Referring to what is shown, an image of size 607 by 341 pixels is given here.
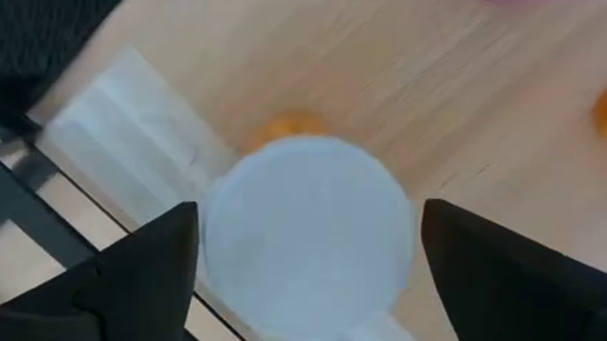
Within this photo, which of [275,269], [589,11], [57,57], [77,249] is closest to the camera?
[275,269]

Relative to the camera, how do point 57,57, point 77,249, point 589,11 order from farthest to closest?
point 57,57 → point 589,11 → point 77,249

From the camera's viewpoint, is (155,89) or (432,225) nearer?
(432,225)

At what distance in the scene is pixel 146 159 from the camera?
0.484 ft

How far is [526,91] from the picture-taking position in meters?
0.151

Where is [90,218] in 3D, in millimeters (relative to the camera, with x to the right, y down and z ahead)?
(-75, 17, 152)

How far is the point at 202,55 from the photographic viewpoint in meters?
0.140

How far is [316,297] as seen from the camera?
0.289 ft

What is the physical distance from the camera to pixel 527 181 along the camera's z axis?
0.159 metres

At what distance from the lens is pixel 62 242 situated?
0.406 ft

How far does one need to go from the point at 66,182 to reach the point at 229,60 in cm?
7.1

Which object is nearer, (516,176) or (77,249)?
(77,249)

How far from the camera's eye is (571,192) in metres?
0.161

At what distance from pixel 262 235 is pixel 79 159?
9.4 cm

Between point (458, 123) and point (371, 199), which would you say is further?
point (458, 123)

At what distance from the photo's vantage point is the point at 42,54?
1.694ft

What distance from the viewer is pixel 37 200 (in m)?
0.121

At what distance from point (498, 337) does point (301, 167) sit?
0.045 metres

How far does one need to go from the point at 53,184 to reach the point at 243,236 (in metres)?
0.097

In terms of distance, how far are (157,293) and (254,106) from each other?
3.16 inches

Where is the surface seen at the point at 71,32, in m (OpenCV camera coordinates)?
(-0.283, -0.167, 0.511)

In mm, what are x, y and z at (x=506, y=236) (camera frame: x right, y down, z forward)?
(37, 12, 87)

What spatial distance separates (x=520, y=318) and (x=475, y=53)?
97mm
